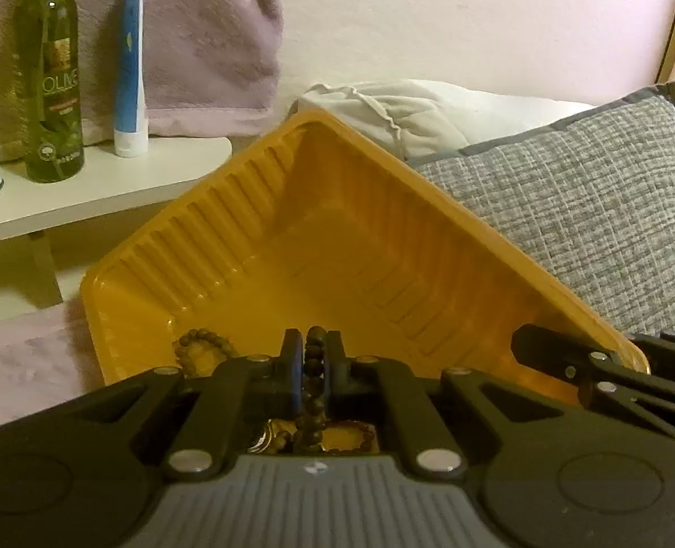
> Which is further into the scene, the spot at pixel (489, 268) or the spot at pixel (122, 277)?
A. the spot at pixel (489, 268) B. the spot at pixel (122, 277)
B
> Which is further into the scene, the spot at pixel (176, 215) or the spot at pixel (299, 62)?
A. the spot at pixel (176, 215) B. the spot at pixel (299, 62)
B
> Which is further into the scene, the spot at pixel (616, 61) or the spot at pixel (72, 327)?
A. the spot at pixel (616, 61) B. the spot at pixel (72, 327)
A
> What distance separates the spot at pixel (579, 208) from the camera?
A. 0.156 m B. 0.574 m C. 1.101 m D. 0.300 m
D
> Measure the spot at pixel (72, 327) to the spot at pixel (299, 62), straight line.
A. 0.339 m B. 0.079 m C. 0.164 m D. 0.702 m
A
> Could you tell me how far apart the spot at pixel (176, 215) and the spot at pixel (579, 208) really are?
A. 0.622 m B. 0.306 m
B
